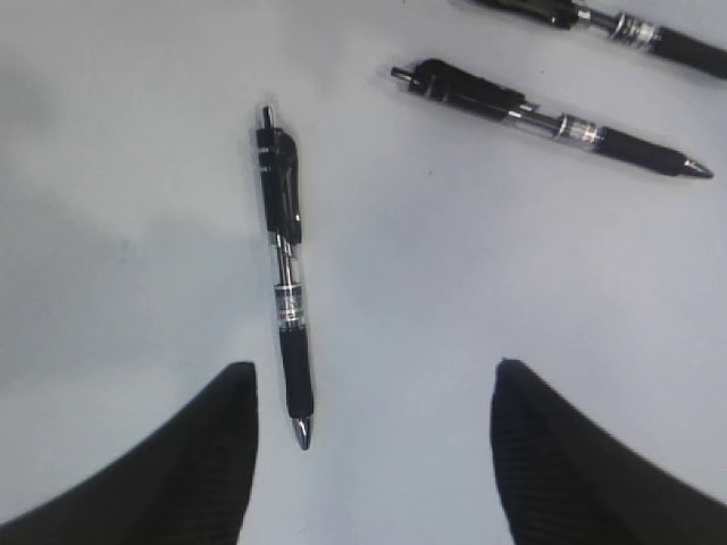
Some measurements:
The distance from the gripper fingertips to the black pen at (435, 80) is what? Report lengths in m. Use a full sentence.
The straight-line distance between the gripper tips and the black pen at (435, 80) is 0.153 metres.
